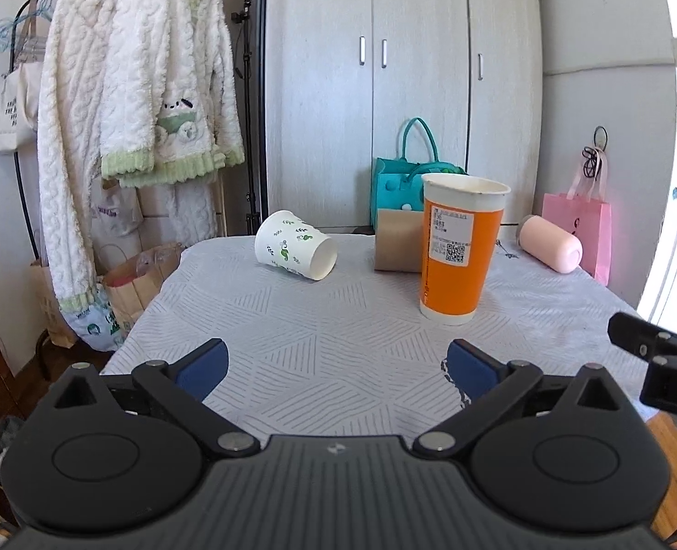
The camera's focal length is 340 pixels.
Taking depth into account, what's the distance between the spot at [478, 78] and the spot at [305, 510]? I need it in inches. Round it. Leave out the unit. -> 51
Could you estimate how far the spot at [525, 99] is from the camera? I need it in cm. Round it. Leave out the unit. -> 105
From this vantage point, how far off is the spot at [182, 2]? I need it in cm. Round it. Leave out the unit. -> 55
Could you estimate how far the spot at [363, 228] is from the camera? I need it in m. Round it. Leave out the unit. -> 1.14
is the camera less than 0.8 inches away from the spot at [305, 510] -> no
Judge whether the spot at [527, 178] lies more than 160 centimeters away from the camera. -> no
